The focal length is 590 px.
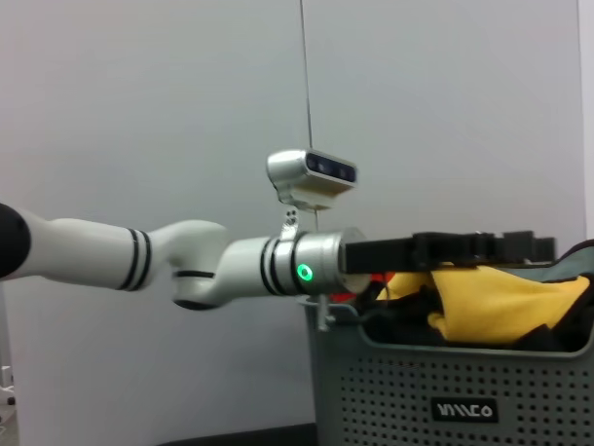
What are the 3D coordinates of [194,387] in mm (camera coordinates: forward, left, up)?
(788, 136, -218)

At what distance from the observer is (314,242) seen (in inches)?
20.62

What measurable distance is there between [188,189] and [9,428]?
3243mm

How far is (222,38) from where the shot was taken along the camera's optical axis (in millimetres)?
790

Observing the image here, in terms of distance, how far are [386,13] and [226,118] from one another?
266mm

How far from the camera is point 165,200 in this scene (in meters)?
0.784

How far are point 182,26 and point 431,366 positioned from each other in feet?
1.755

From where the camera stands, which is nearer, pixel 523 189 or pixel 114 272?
pixel 114 272

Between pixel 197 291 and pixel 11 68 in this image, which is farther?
pixel 11 68

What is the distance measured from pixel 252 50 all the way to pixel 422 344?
45.7cm

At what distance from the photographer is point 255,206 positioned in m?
0.798

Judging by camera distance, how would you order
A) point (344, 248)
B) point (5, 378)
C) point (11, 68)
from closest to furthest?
point (344, 248) → point (11, 68) → point (5, 378)

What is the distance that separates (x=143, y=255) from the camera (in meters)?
0.544

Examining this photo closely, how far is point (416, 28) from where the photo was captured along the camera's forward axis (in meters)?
0.827

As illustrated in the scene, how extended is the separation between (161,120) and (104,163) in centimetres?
9.2

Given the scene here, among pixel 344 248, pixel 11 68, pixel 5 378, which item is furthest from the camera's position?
pixel 5 378

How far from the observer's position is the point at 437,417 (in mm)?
546

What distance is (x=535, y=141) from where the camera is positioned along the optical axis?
86.5 cm

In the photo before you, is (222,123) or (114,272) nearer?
(114,272)

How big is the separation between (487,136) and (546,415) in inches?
17.83

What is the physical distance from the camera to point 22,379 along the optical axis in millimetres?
765

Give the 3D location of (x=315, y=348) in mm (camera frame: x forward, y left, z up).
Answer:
(612, -19, -130)

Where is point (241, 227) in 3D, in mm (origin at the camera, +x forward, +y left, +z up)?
(796, 76, -6)
